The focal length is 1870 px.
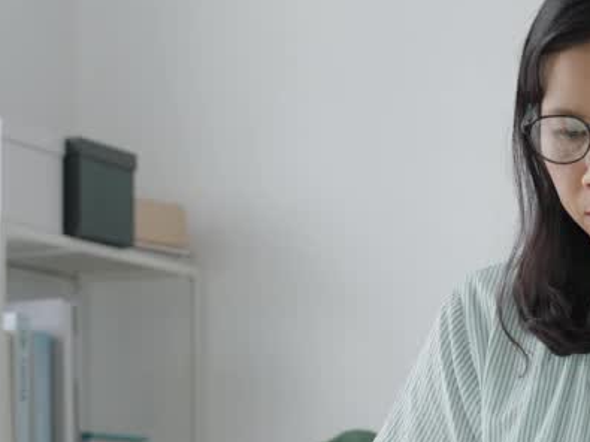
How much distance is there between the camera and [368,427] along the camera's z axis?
3251 millimetres

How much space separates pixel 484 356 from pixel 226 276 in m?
1.82

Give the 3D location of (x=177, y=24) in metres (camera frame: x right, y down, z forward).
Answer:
(-0.22, -0.37, 3.56)

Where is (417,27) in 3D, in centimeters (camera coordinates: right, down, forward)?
(22, -34, 332)

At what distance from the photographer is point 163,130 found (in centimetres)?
354

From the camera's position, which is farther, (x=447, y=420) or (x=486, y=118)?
(x=486, y=118)

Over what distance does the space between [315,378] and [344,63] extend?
1.86ft

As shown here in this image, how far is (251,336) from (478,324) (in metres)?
1.76

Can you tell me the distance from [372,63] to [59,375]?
796 millimetres

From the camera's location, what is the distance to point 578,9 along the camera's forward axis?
4.96 feet

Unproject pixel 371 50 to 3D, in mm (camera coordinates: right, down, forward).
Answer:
(136, -304, 3356)

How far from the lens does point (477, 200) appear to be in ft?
10.5

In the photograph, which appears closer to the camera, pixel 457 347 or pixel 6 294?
pixel 457 347

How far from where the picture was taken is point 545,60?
1.52 metres

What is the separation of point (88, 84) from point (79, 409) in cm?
66

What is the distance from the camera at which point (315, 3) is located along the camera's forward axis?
11.2ft

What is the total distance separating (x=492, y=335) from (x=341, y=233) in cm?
169

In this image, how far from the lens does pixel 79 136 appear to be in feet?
11.0

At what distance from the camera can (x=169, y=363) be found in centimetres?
346

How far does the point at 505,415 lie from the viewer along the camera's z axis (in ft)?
5.30

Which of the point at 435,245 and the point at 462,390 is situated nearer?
the point at 462,390
